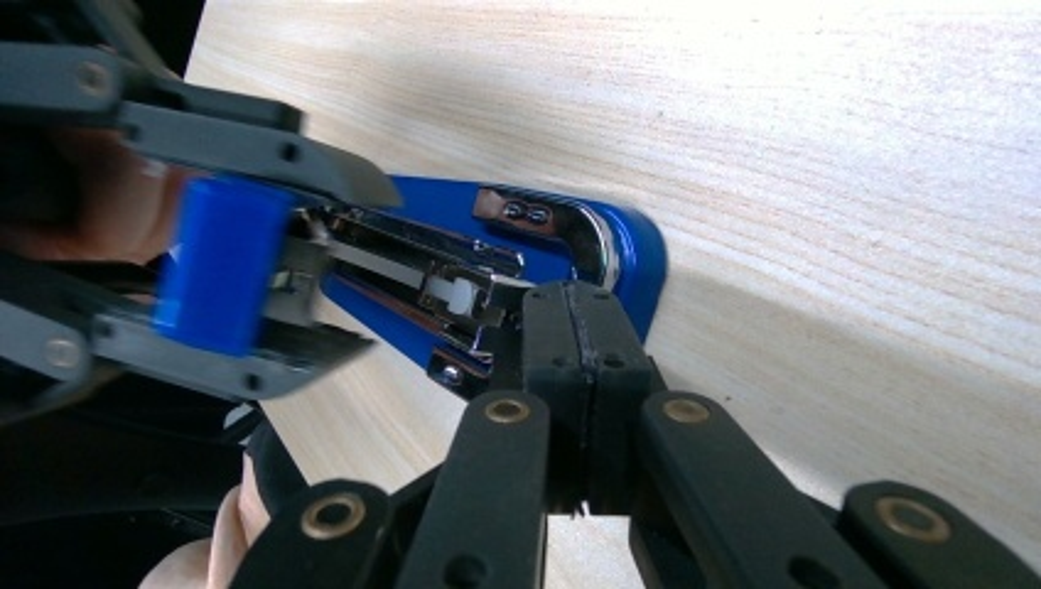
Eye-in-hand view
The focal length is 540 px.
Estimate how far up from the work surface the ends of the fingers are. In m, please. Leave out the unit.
0.021
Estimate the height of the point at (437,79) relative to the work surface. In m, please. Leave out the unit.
0.000
